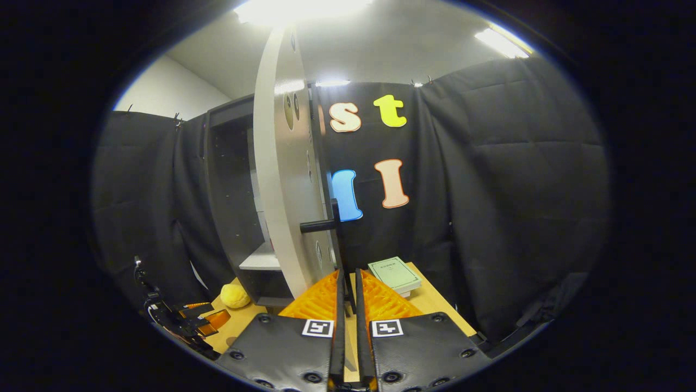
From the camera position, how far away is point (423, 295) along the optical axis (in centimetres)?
61.3

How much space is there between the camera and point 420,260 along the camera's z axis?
1.00m

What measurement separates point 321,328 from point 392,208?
0.94m

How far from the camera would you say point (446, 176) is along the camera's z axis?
0.87 metres

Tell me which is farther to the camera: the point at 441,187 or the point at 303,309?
the point at 441,187

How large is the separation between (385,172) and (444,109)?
59.8 cm

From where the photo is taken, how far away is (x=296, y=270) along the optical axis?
0.11 metres

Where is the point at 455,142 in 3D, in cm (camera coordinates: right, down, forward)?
(58.8, -36.2, 78.2)

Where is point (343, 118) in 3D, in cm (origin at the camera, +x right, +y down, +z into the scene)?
(-3.1, -53.2, 90.5)

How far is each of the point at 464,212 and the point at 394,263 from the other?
1.579 ft

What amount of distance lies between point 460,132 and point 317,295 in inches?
40.12

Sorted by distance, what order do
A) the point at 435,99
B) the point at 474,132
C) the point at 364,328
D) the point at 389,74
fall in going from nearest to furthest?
the point at 364,328
the point at 474,132
the point at 435,99
the point at 389,74

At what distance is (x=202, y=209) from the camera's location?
728 mm

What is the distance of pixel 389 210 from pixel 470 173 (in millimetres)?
509

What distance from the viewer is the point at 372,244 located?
95.3 cm

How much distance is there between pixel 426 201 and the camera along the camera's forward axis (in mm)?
971

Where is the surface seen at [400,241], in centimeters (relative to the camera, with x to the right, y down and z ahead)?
(31.0, 27.9, 98.5)

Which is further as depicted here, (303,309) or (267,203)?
(267,203)

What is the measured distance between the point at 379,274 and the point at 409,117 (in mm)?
1053

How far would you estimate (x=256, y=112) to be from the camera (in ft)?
0.30

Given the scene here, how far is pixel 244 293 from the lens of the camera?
58.8cm

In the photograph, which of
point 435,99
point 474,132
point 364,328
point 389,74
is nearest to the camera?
point 364,328
